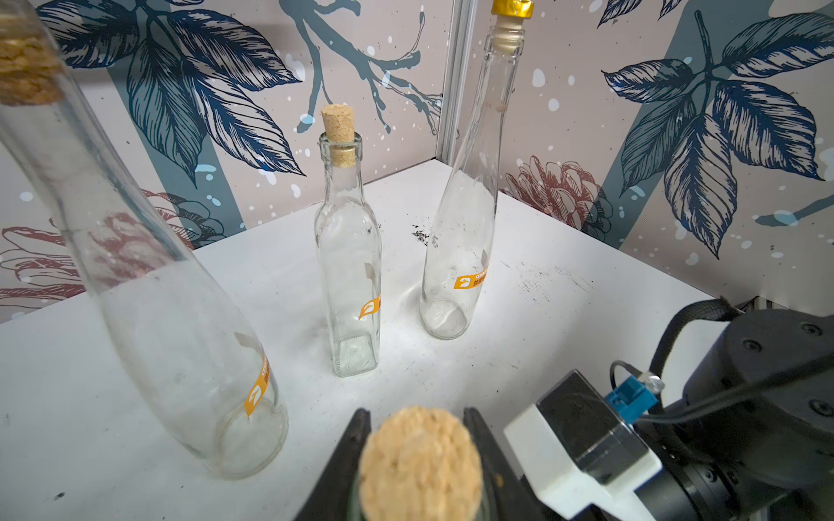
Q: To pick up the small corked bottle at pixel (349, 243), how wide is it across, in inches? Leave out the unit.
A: 2.0
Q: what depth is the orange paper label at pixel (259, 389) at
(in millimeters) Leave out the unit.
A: 223
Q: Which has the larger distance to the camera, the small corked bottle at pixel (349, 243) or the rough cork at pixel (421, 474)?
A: small corked bottle
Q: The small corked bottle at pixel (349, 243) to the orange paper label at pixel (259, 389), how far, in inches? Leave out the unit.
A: 4.9
